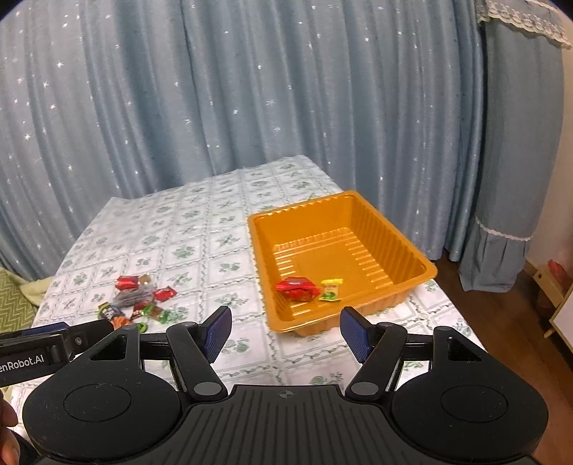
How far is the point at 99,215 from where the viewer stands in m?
0.801

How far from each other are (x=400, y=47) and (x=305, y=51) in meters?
0.405

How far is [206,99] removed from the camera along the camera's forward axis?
777mm

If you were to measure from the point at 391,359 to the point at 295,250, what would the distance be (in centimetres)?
42.2

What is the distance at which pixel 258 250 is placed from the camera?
0.402 m

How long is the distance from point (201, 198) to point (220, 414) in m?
0.765

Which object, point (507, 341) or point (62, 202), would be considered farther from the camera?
point (507, 341)

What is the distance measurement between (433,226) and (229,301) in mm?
1280

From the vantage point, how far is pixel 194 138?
0.836m

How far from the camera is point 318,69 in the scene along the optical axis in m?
0.838

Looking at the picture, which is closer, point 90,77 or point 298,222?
point 298,222

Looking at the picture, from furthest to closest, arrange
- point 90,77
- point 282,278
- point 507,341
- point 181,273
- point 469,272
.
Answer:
point 469,272
point 507,341
point 90,77
point 181,273
point 282,278

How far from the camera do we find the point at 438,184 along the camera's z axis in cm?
116.5

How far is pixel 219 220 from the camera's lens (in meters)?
0.626

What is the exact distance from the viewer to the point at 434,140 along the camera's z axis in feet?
3.446

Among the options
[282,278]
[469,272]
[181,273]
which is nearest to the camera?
[282,278]

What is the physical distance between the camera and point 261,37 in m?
0.692

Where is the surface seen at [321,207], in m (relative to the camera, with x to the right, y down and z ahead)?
(0.068, -0.077, 0.502)

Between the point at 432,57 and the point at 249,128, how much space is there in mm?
877

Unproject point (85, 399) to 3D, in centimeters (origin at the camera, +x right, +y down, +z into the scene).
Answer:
(-4.7, 3.6, 4.3)

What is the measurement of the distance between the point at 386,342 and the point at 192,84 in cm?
93.8

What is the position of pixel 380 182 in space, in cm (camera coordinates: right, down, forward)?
(39.3, -26.8, 104.0)

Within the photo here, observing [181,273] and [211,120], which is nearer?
[181,273]
